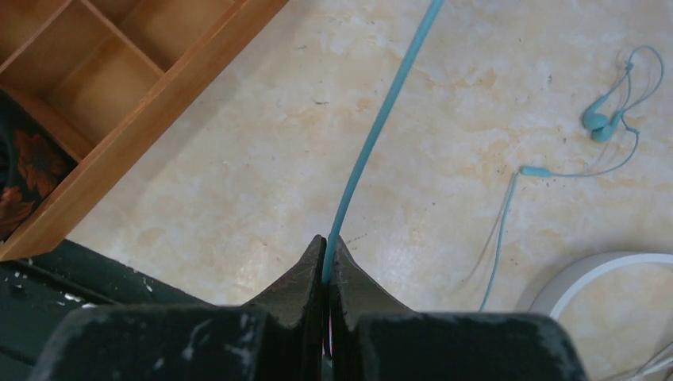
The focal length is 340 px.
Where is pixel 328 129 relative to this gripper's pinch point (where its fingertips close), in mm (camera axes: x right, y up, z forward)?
(-3, 74, 145)

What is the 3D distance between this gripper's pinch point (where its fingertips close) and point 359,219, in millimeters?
148

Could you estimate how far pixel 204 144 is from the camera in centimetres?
28.8

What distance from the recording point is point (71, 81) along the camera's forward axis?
279 mm

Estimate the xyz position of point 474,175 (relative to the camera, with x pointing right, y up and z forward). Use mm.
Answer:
(120, 16, 299)

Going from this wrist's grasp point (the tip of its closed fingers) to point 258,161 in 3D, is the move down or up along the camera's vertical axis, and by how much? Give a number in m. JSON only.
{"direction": "up", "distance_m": 0.047}

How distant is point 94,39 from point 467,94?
31.2cm

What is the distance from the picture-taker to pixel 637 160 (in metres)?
0.31

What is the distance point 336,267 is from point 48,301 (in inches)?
11.94

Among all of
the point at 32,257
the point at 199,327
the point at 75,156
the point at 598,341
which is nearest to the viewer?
the point at 199,327

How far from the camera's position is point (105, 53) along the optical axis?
28.1 cm

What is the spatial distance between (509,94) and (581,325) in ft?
0.71

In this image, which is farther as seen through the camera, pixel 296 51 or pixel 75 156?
pixel 296 51

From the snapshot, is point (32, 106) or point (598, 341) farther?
point (598, 341)

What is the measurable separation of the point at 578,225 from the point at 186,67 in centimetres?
35.0

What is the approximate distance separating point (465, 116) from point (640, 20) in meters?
0.19

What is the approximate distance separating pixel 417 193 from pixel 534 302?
141 millimetres

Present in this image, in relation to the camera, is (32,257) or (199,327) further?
(32,257)

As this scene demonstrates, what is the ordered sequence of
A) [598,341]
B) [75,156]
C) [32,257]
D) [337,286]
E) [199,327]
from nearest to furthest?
[199,327] → [337,286] → [75,156] → [32,257] → [598,341]

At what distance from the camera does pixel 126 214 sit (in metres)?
0.28

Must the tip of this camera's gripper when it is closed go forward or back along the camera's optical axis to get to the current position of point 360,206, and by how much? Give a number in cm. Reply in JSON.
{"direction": "forward", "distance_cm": 14.6}

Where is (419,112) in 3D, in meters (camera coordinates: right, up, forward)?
(0.072, 0.070, 0.297)

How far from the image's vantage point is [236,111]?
0.951 feet

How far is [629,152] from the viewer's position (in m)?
0.31

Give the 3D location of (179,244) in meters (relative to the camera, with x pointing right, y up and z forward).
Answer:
(-0.132, -0.043, 0.287)

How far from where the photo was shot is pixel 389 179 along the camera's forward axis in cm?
29.6

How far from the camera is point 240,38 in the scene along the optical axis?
27.3cm
